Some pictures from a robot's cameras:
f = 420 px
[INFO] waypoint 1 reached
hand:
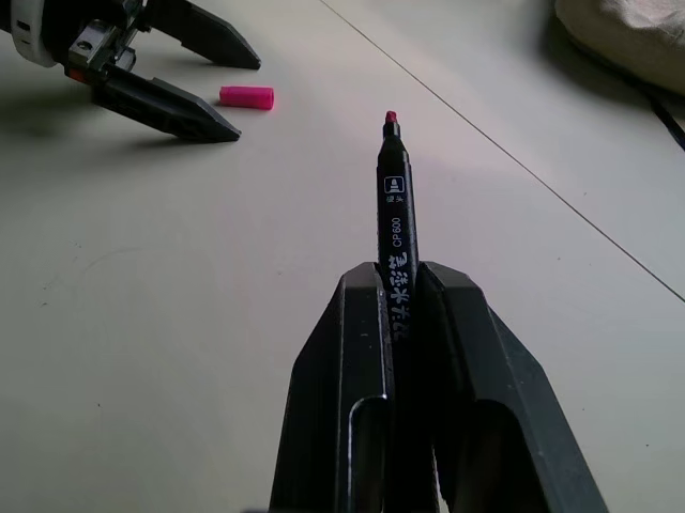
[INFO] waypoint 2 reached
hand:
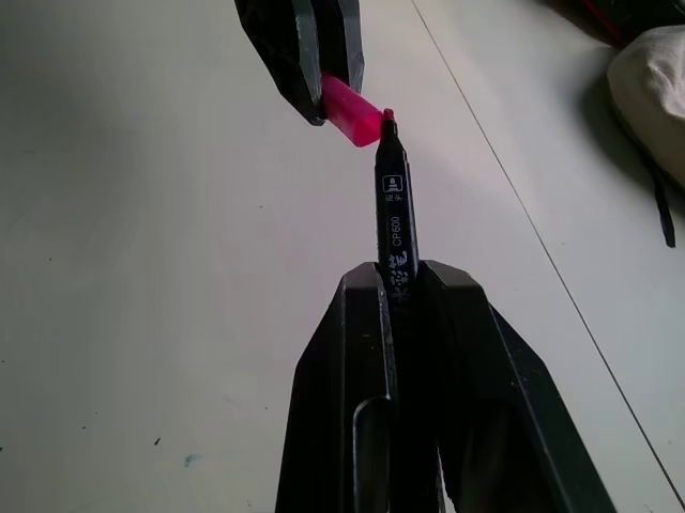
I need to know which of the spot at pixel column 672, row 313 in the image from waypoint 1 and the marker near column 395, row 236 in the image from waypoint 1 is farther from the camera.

The spot at pixel column 672, row 313 in the image from waypoint 1.

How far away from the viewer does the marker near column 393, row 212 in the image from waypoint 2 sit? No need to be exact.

10 centimetres.

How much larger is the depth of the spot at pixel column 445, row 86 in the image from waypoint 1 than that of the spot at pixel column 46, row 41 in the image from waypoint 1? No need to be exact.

10 centimetres.

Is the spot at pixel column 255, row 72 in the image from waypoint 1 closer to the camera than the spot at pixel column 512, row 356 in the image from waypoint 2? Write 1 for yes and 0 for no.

0

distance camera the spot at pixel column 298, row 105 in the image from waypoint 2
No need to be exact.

14 centimetres.

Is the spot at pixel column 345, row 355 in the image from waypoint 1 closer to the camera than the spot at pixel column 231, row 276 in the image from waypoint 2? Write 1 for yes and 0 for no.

1

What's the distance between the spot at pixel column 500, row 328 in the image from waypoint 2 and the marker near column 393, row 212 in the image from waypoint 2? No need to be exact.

4 centimetres.

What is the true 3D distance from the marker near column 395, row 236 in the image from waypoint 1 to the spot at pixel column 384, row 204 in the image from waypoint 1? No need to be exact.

1 centimetre.

